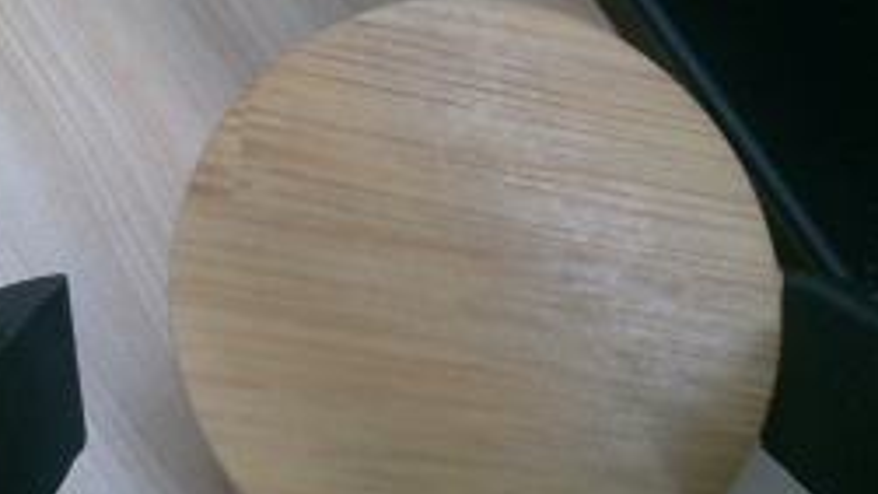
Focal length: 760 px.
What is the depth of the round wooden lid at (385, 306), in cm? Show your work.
Physical size ≈ 6.6 cm
Edges: (173, 306), (778, 306)
Apparent size = 778 - 173 = 605 px
Distance = focal length · physical size / apparent size = 760 · 6.6 / 605 = 8.3 cm
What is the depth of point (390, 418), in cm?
7.9
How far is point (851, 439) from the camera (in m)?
0.077
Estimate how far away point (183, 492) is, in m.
0.156
